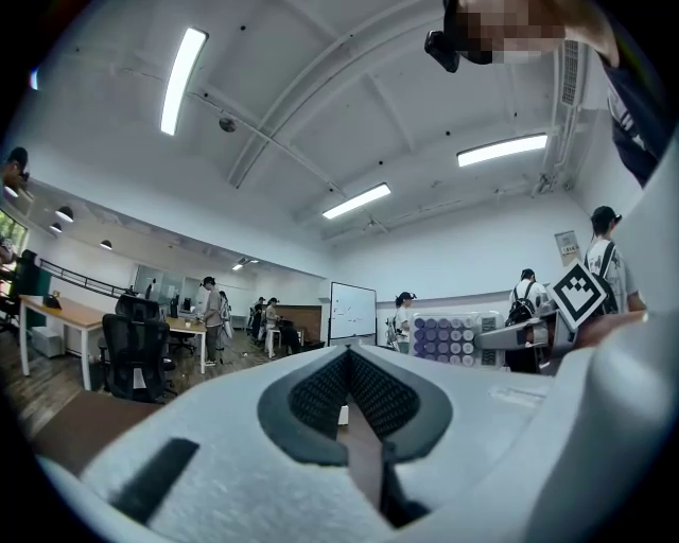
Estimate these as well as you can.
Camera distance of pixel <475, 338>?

about 0.19 m

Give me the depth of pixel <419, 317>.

about 0.25 m

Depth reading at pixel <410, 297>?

about 2.44 m

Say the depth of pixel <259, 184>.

about 2.67 m

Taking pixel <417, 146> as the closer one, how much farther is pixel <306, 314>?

about 2.81 m

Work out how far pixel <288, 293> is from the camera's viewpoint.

about 5.34 m

